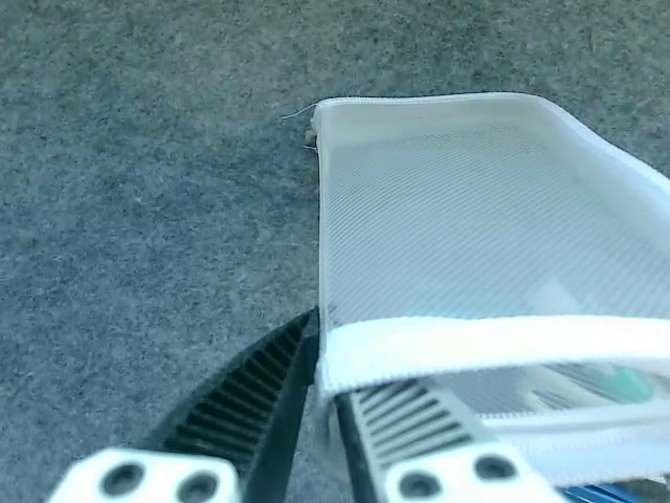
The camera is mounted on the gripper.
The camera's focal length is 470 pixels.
What's the camera depth reading for pixel (259, 126)? Tell me briefly.
Close to 29.5 cm.
Looking at this photo, would you say pixel (534, 62) is nearer to the camera than the pouch at (461, 210)? Write 1 for yes and 0 for no.
0
Could you estimate how far pixel (149, 214) is from the camera? Answer in a sentence.
The depth is 29.1 cm.
Is the camera more than 10 cm away from pixel (494, 465)? Write 1 for yes and 0 for no.
0
depth from camera for pixel (72, 92)
Tell me briefly.
Around 31.0 cm.
distance camera pixel (153, 320)
Tell me briefly.
Estimated at 27.7 cm.
Quick one: depth of pixel (467, 115)? Tell me briefly.
Roughly 27.9 cm from the viewpoint.
How far is pixel (149, 214) away from the pouch at (461, 210)? Tell me briefly.
Close to 18.4 cm.
